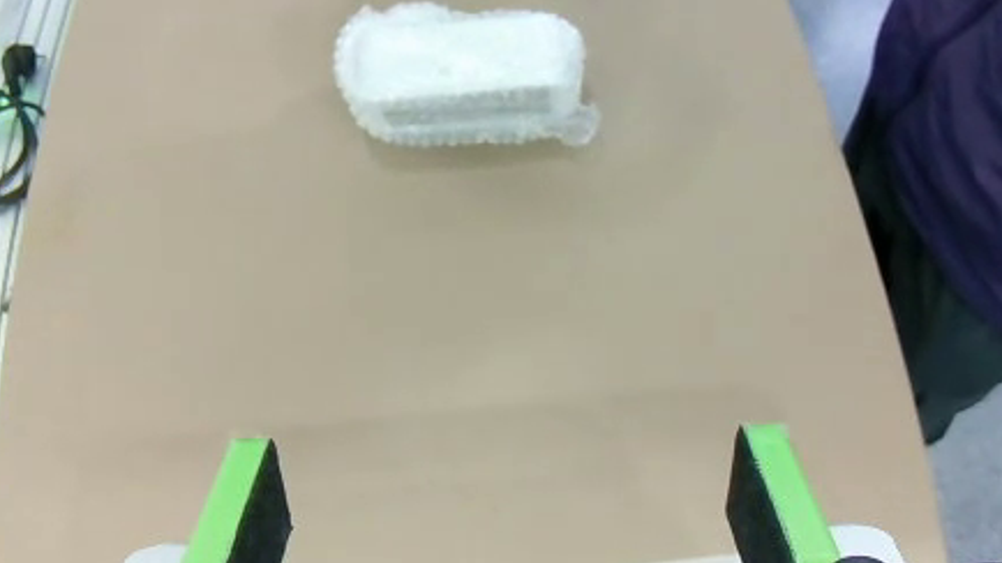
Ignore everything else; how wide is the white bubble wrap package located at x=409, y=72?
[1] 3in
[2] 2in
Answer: 1
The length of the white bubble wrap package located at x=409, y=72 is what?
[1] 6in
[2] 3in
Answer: 1
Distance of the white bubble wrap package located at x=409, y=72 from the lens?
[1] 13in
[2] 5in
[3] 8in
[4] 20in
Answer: 4
